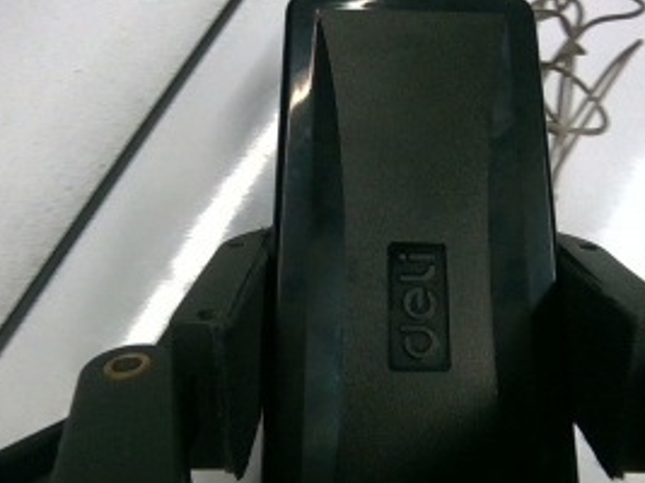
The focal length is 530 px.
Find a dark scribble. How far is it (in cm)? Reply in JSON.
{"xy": [573, 80], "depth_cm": 13.1}
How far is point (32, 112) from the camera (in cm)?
12.9
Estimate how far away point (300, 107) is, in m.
0.087
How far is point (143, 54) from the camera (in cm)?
13.4
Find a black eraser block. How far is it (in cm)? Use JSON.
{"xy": [409, 262], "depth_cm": 7.9}
